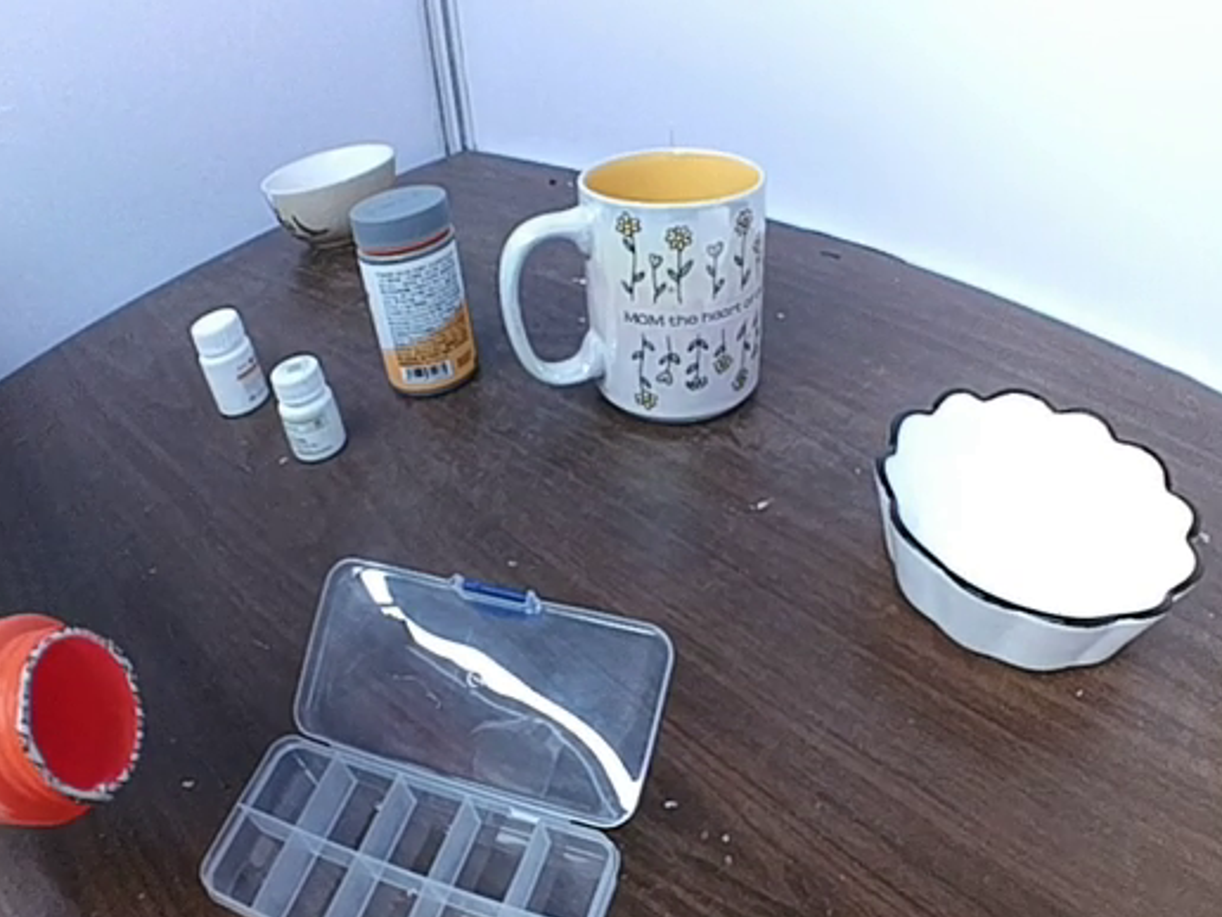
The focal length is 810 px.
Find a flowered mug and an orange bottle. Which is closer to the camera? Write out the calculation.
Flowered mug: pixel (669, 223), depth ≈ 31.9 cm
Orange bottle: pixel (15, 721), depth ≈ 13.5 cm
Comparison: 13.5 < 31.9
Answer: orange bottle
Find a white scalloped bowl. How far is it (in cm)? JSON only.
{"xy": [1040, 534], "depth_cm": 32.6}
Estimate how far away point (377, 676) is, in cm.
26.7
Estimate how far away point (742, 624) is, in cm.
31.0
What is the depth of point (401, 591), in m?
0.269
